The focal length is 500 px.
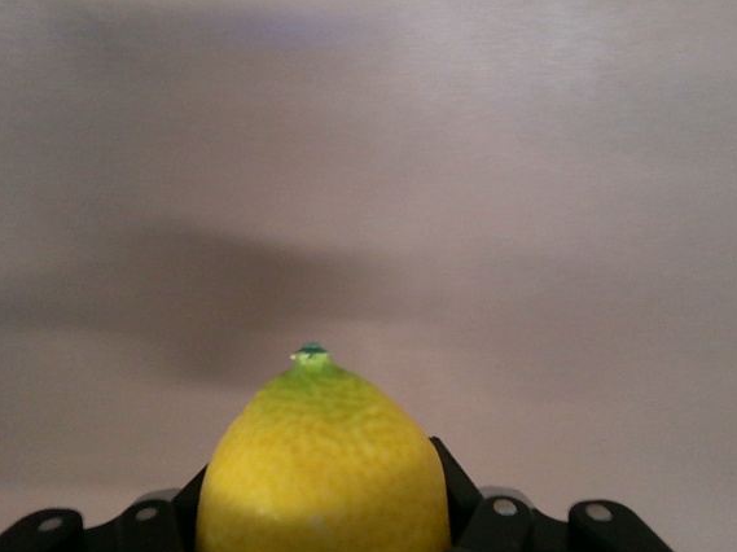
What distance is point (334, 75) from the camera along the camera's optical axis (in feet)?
0.670

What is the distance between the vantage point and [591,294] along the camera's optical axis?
0.254 meters

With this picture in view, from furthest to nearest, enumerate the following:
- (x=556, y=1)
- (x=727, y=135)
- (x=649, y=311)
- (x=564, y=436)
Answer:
(x=564, y=436), (x=649, y=311), (x=727, y=135), (x=556, y=1)

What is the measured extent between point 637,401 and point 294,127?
24.1 cm

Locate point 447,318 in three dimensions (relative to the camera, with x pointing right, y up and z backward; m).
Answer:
(0.040, -0.021, -0.255)

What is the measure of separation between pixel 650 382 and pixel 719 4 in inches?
7.46

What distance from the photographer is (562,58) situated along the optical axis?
0.206m

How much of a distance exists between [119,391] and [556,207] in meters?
0.239

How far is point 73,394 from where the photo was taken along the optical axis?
10.33 inches

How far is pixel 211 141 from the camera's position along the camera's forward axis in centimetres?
21.3

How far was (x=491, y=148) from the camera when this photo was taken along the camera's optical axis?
0.220 m

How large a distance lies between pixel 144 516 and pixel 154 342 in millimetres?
158

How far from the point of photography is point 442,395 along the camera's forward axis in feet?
0.901

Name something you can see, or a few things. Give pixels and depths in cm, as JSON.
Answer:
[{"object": "lemon", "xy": [325, 477], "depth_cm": 9.7}]

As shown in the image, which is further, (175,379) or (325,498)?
(175,379)

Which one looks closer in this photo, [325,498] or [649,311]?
[325,498]

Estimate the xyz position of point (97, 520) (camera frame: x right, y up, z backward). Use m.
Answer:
(-0.058, -0.052, -0.108)

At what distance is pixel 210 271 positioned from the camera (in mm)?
237
